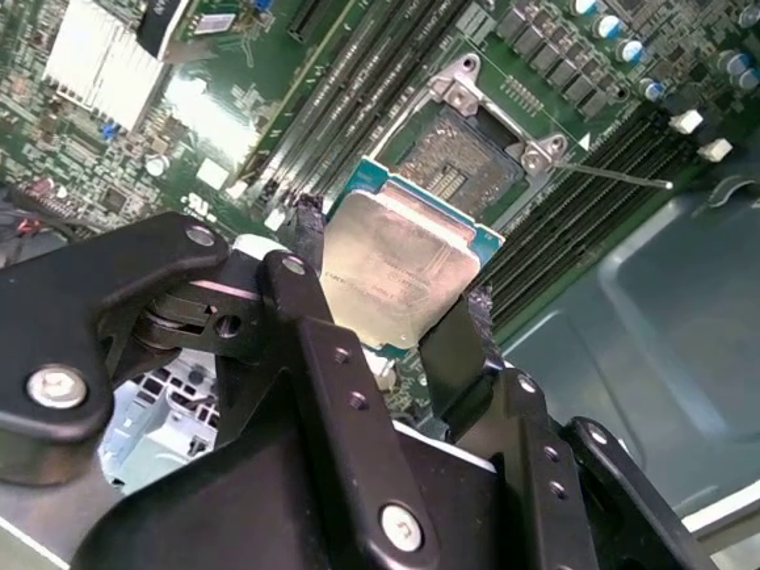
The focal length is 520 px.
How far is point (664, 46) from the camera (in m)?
0.22
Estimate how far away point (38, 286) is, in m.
0.07
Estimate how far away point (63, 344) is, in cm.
6.6
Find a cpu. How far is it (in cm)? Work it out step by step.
Location: (404, 256)
Edges: (326, 224), (451, 301)
Span in the image = sqrt((451 - 326)**2 + (301 - 224)**2) = 147 px
Physical span ~ 4.2 cm
Distance = focal length * physical span / span in the image = 520 * 4.2 / 147 = 14.9 cm
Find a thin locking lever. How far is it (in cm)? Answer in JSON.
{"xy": [608, 172], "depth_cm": 24.6}
